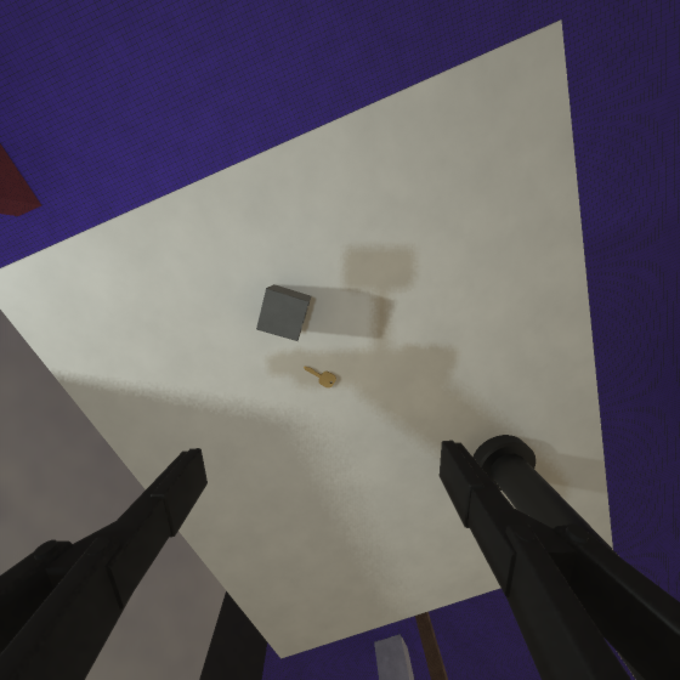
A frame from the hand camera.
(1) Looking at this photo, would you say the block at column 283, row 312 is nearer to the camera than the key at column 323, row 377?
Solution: yes
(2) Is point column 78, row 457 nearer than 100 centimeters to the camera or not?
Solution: yes
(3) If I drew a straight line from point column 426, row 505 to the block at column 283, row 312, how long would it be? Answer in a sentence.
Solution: The Euclidean distance from point column 426, row 505 to the block at column 283, row 312 measures 396 millimeters.
